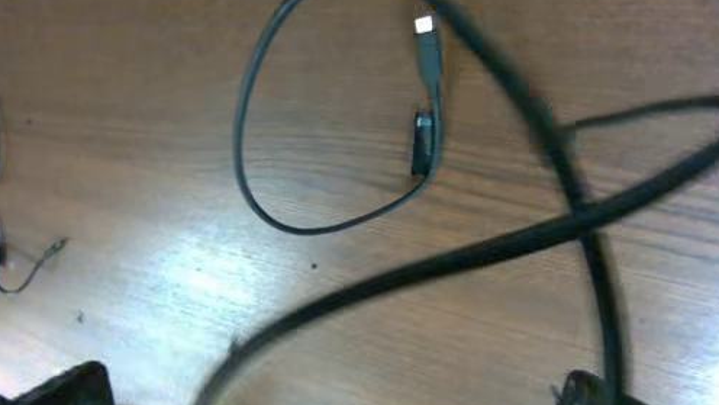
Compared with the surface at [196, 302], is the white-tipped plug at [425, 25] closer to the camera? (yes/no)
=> yes
